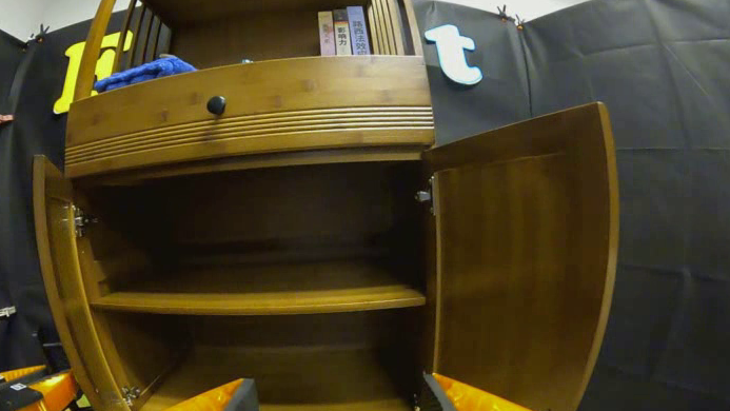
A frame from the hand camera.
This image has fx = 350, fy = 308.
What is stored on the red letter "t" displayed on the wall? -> The letter "t" on the wall is not red but white with a light blue edge, and nothing is stored on it.
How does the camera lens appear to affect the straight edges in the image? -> The wide-angle lens makes straight edges appear noticeably curved.
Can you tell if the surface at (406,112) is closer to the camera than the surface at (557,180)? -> No
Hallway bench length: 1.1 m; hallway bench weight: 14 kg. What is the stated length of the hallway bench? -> The stated length of the hallway bench is 1.1 m.
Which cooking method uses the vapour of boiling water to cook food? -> Steaming
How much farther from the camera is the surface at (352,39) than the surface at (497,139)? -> 391 millimeters
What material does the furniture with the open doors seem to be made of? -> Wood or bamboo
